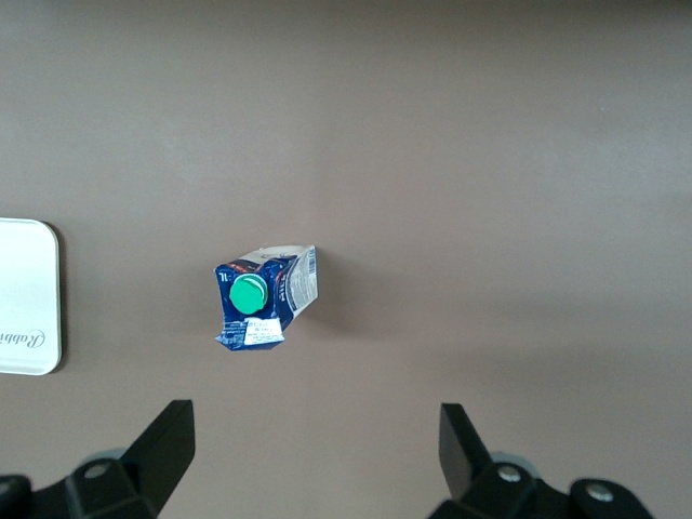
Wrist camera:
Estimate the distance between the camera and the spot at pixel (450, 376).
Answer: 22.1 in.
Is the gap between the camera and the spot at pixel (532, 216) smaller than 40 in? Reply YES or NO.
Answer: YES.
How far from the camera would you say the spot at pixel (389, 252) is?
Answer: 21.5 in.
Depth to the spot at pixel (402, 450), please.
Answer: 22.7 in.
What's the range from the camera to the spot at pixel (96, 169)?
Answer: 22.0 in.
